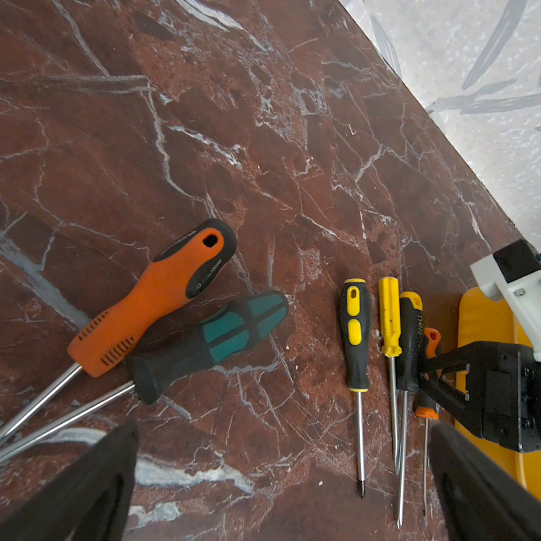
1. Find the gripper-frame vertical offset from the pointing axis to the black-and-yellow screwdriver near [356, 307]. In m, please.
Down by 0.047 m.
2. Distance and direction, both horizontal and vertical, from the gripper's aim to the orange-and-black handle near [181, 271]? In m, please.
Left by 0.052 m, up by 0.015 m.
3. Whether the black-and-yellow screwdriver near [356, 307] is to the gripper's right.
Yes.
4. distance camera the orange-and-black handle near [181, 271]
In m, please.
0.159 m.
